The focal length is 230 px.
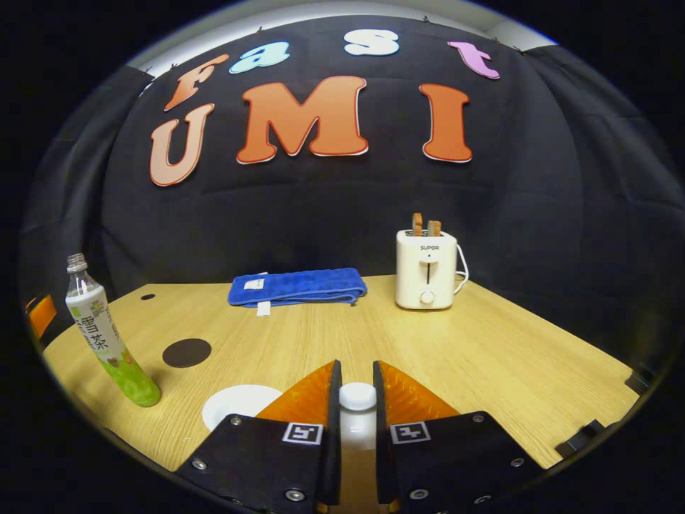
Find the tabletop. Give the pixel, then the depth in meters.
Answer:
[501, 358], 0.238 meters

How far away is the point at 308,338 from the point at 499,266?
664 millimetres

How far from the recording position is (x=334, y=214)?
0.667 metres

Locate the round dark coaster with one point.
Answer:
[186, 353]

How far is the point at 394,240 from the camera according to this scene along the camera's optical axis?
0.698 metres

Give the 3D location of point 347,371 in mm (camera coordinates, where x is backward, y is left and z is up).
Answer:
(-272, -6, -174)

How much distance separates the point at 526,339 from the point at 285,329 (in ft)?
1.439

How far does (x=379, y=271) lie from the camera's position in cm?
73.1

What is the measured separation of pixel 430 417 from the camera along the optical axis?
7.0 centimetres

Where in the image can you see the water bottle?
[105, 335]

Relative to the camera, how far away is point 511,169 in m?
0.557

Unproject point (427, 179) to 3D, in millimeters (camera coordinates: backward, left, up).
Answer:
(-624, -254, 269)

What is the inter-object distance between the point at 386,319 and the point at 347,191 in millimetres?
421

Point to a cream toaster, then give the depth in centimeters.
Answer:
(426,270), 43.4 centimeters

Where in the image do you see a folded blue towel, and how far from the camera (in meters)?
(299,287), 0.604 meters

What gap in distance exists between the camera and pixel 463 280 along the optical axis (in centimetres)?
62.1

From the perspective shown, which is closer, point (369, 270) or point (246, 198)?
point (246, 198)

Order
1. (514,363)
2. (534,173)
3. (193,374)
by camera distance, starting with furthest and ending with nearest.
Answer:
(534,173) → (193,374) → (514,363)

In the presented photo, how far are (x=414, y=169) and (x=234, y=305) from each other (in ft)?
2.185

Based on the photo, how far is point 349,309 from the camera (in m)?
0.501

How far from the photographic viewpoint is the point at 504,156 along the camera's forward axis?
556 millimetres

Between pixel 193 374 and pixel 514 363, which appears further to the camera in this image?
pixel 193 374

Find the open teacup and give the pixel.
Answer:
(240, 404)
